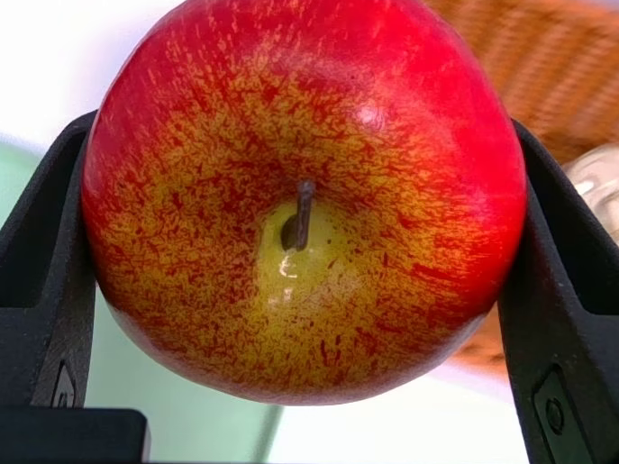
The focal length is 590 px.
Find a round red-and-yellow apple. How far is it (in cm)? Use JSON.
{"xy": [300, 86], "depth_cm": 7.8}
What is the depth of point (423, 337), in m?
0.087
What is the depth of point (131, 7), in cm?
39.5
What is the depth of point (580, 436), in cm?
7.2
